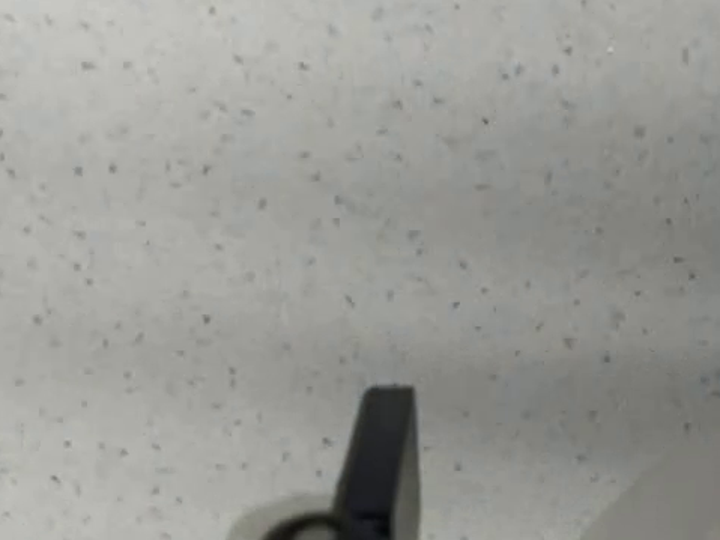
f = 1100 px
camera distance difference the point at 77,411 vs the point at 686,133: 4 cm.
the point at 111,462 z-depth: 33 cm.
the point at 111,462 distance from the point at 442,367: 10 cm.
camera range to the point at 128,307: 31 cm.
